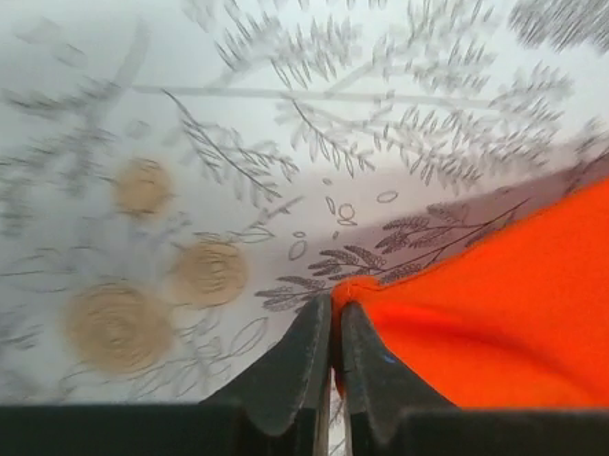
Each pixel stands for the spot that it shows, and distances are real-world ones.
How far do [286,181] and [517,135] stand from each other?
0.297 feet

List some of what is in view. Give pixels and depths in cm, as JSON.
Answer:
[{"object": "fabric", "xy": [600, 283], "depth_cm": 22.2}]

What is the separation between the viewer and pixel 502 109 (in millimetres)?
200

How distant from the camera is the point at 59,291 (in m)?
0.201

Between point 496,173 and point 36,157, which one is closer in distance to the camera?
point 36,157

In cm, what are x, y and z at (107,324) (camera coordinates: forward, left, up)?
(20.7, 7.4, -3.7)

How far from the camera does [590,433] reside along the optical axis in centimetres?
3.1

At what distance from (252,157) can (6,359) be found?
11.9cm

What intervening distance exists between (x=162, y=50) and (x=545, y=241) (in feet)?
0.534

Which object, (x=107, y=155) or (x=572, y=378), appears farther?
(x=572, y=378)

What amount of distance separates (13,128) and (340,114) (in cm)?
10.9

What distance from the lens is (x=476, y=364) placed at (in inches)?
8.12

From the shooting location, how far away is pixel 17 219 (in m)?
0.192

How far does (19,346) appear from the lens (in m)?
0.205

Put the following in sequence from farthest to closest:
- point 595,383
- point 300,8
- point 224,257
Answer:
point 595,383 → point 224,257 → point 300,8

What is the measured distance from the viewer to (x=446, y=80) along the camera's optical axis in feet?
0.639

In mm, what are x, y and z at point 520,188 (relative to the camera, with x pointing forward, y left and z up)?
(210, -86, 16)

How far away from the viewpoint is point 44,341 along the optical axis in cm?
20.5
